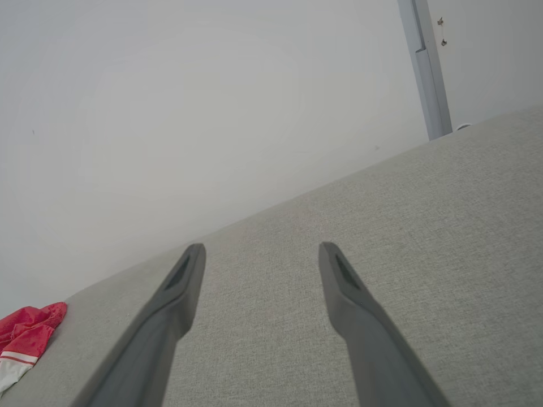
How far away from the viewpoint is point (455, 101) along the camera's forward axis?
2.100 feet

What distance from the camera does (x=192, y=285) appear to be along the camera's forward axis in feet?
0.292

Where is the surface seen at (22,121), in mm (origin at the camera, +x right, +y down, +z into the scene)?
(-561, -185, 587)

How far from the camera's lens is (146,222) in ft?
2.338

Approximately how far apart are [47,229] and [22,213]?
0.244ft

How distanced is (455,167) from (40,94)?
2.518 ft

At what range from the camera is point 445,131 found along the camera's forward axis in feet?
2.118

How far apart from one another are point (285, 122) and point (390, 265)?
40.3 centimetres

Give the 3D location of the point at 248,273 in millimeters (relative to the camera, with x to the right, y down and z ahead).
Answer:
(-29, 87, 348)

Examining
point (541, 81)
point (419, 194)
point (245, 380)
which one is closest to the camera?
point (245, 380)

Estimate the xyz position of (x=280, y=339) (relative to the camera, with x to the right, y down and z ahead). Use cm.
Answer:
(0.8, 12.3, 25.4)

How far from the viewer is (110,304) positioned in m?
0.465

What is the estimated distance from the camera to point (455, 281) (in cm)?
22.5

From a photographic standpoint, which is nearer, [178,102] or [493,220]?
[493,220]

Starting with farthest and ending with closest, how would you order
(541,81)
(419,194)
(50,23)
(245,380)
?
(541,81)
(50,23)
(419,194)
(245,380)

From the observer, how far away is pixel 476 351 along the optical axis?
184 mm

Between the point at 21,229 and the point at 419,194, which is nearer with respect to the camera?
the point at 419,194

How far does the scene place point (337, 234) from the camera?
1.089 feet

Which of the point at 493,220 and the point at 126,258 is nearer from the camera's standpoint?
the point at 493,220

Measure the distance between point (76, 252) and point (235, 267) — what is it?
65.2cm

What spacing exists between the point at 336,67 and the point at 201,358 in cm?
52.5

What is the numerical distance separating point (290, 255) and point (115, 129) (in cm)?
49.8

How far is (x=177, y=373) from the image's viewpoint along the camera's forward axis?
278 millimetres
